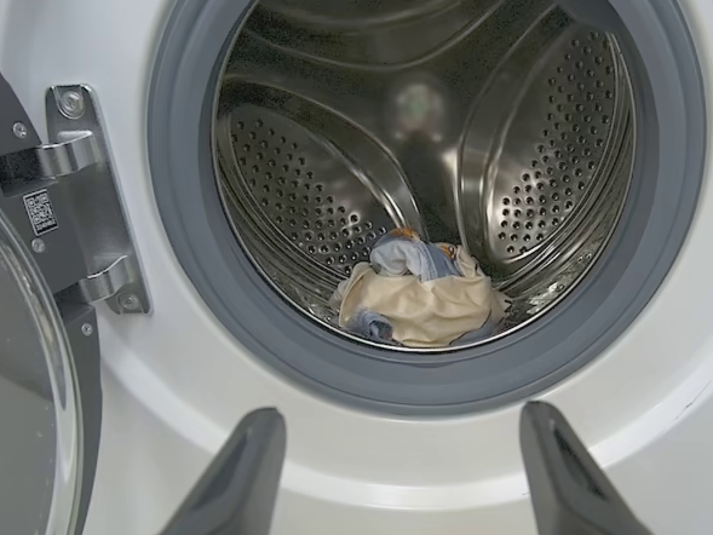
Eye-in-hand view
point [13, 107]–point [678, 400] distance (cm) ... 41.6
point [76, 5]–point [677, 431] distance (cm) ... 43.4
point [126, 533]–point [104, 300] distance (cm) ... 19.6
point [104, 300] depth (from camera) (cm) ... 37.3
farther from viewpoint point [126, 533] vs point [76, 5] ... point [126, 533]
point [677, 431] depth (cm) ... 37.7
